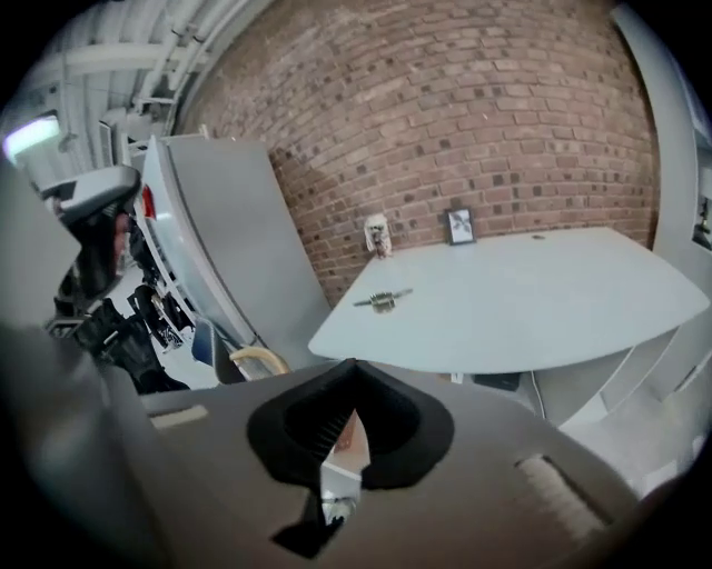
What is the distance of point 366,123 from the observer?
527mm

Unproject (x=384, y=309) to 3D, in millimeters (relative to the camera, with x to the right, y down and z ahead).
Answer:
(69, 72, 409)

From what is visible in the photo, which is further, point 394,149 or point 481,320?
point 394,149

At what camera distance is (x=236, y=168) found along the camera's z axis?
529 mm

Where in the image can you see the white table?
(523, 300)

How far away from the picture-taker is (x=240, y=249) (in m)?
0.564

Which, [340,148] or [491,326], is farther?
[340,148]

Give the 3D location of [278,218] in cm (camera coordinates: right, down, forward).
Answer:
(-37.3, -29.8, 73.8)

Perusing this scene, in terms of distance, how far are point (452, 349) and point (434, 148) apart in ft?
2.211

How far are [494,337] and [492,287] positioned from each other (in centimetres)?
16.0

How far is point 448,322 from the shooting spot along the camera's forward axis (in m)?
0.307

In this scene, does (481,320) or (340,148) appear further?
(340,148)

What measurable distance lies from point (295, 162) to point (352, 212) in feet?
1.294

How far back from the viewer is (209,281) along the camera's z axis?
44.5cm

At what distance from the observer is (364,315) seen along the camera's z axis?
42.2 centimetres

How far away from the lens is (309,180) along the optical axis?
742mm

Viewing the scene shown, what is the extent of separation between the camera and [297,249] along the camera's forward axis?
0.841m

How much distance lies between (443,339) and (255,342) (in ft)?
2.097
